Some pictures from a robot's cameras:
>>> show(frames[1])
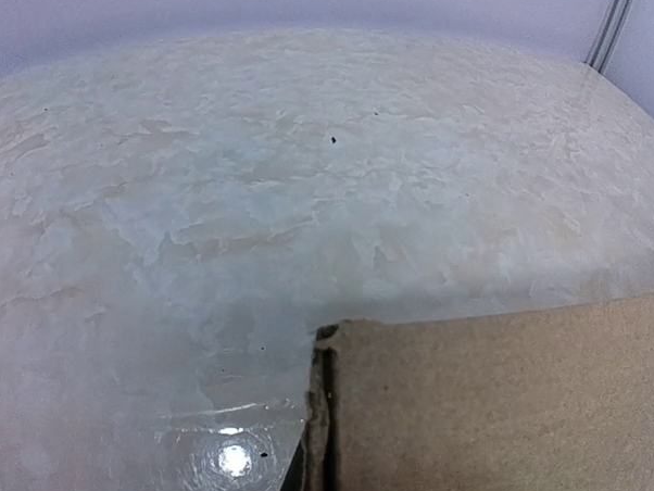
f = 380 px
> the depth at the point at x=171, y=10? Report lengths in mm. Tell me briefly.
About 380 millimeters from the camera.
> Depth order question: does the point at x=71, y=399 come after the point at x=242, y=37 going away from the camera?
no
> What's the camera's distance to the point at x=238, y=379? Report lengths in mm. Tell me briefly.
146 millimeters.
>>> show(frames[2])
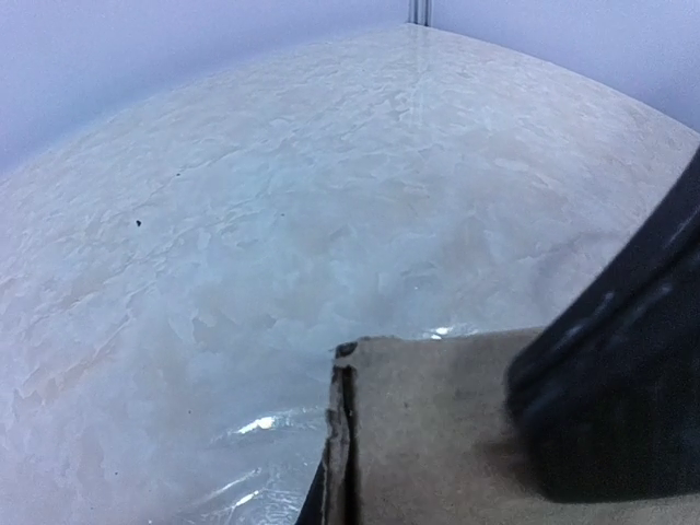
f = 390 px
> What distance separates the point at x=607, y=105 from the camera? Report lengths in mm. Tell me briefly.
Looks like 343 millimeters.
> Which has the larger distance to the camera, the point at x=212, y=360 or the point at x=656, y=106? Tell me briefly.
The point at x=656, y=106 is farther.
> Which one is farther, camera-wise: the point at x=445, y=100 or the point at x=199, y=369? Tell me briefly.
The point at x=445, y=100, I'd say.
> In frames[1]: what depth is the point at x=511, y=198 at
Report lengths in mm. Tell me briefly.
The camera is 235 millimeters from the point at x=511, y=198.
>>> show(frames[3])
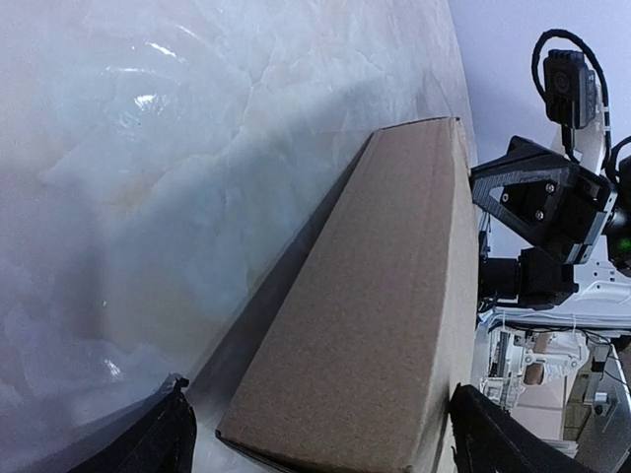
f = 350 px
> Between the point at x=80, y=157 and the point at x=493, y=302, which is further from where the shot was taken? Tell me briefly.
The point at x=493, y=302 lies farther out.
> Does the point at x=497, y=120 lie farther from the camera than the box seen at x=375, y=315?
yes
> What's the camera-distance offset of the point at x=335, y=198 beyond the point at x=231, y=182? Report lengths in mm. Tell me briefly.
It's 53 millimeters deeper.
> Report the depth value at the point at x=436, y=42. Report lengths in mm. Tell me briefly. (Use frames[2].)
Roughly 486 millimeters from the viewpoint.
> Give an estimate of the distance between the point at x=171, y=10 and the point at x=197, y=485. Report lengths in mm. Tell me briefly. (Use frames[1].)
Looks like 479 millimeters.
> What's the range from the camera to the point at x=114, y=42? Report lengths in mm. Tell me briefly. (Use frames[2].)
342 millimeters, roughly.
